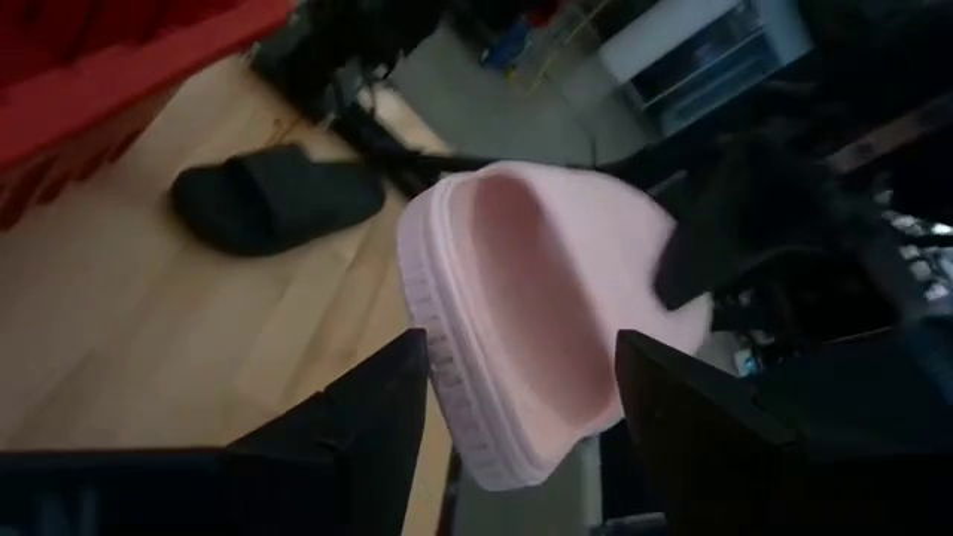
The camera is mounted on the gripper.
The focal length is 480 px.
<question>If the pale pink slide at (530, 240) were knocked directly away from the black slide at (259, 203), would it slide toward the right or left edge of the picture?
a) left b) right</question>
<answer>b)</answer>
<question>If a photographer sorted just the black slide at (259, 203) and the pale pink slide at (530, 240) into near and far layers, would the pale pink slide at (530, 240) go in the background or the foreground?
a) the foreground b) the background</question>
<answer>a)</answer>
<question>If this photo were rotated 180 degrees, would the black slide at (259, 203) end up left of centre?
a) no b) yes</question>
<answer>a)</answer>
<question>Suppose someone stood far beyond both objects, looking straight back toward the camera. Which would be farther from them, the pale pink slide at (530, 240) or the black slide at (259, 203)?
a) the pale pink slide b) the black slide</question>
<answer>a)</answer>
